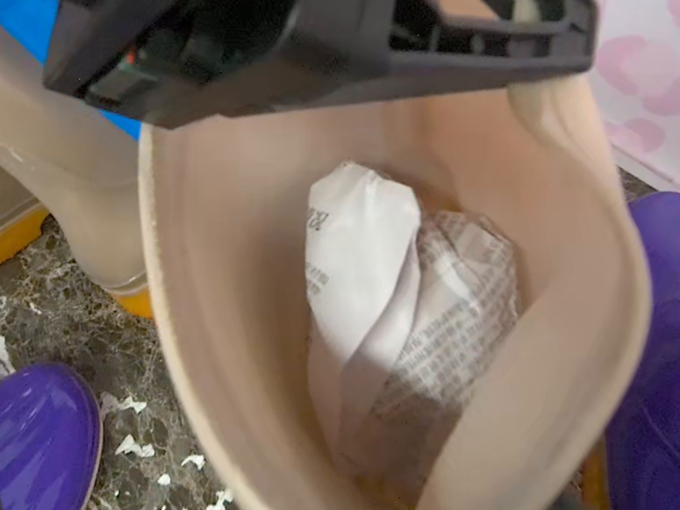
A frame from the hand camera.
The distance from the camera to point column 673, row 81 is 483 millimeters.
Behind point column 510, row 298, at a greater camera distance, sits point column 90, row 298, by 177 millimeters.
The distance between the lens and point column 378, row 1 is 73 millimeters.
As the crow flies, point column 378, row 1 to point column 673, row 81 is 489 millimeters.
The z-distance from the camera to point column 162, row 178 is 135 millimeters.
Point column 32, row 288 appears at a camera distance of 365 millimeters.
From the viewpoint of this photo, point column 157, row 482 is 330 millimeters away.
